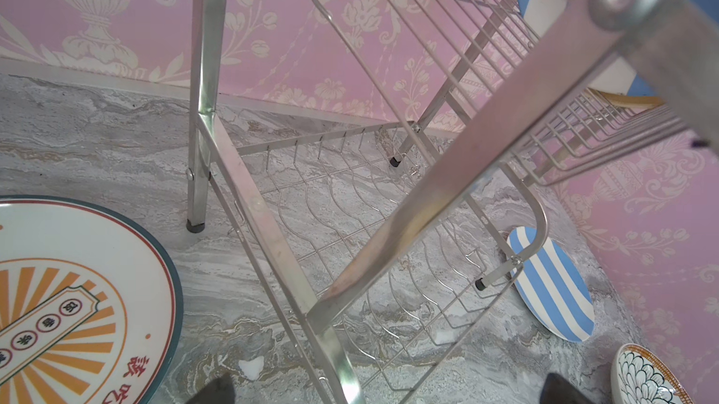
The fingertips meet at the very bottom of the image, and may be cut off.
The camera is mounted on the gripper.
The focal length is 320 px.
How far does the dish rack @ column 377, row 314 sit from the gripper fingertips, in inches? Leave out the unit.
11.2
From fingertips to the cream plate @ column 60, row 287, what's the distance, in inches? Leave out the unit.
11.5
